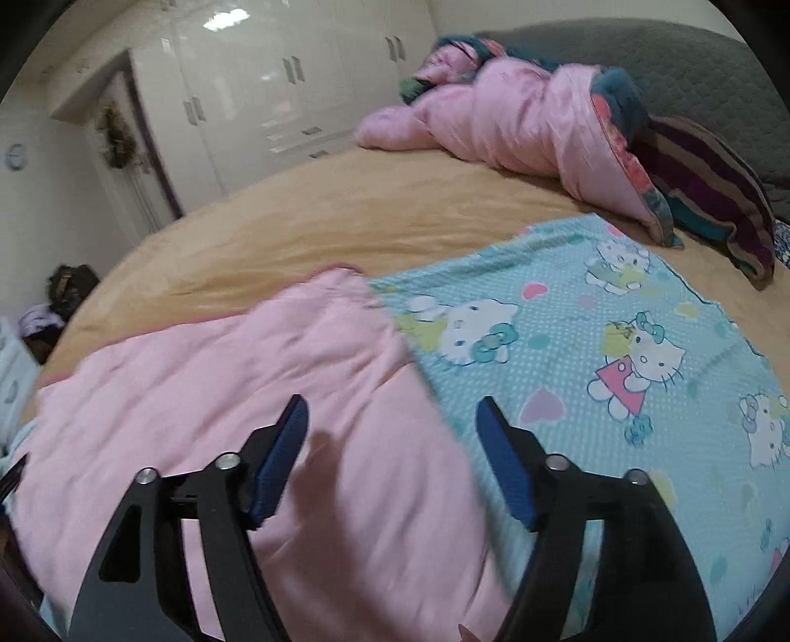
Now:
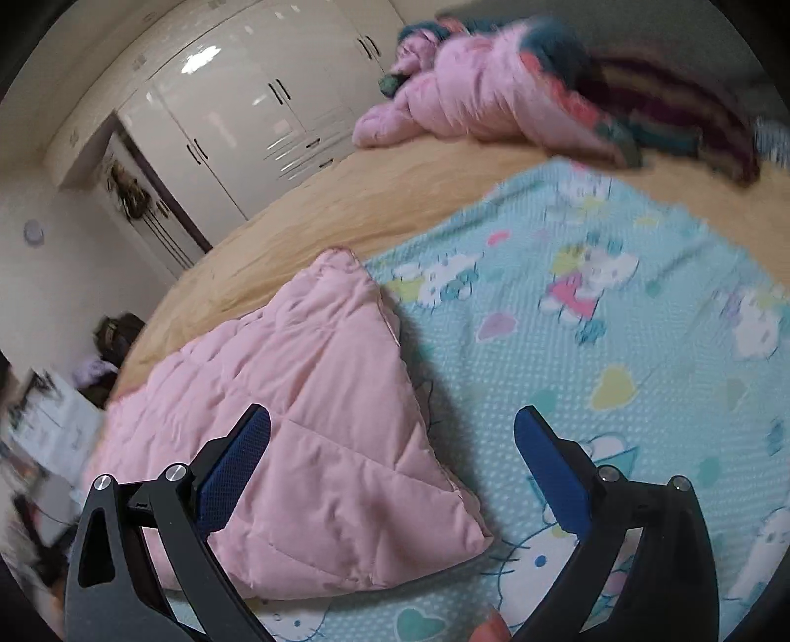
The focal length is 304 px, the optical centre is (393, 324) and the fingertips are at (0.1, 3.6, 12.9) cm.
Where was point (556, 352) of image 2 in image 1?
[606, 449]
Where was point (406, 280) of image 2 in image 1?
[423, 318]
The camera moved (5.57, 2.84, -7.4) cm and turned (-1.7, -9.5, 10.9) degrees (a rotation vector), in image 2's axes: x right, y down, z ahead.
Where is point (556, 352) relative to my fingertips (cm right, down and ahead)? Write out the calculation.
Match in image 1: (606, 449)
Lens distortion: too large to triangulate
Depth ≈ 19.9 cm
Right of the camera ≈ 12.0 cm
Down from the camera ≈ 2.0 cm
Offset = (right, down, depth) − fingertips = (12.0, 2.0, 19.9) − (0.1, 3.6, 12.9) = (11.9, -1.6, 7.0) cm
Is that point where the fingertips would close? no
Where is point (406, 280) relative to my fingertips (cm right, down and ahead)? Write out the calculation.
Match in image 1: (423, 318)
Lens distortion: small
Corrected for the turn = (423, 318) rotated by (1.7, 9.5, -10.9) degrees = (472, 298)
Disparity in x = 472 − 406 = 66 px
Pixels from centre = 472 − 393 = 79 px
Depth = (focal length × move right − pixels from centre × move ahead) ÷ disparity = (304 × 5.57 − 79 × (-7.4)) ÷ 66 = (1693.28 − (-584.6)) ÷ 66 = 2277.88 ÷ 66 = 34.5 cm
Right of the camera = (x − centre x) × depth ÷ focal length = (406 − 393) × 34.5 ÷ 304 = 1.5 cm
Down from the camera = (y − centre y) × depth ÷ focal length = (280 − 324) × 34.5 ÷ 304 = -5.0 cm
Offset = (right, down, depth) − fingertips = (1.5, -5.0, 34.5) − (0.1, 3.6, 12.9) = (1.4, -8.6, 21.6) cm
Is that point where the fingertips would close? no
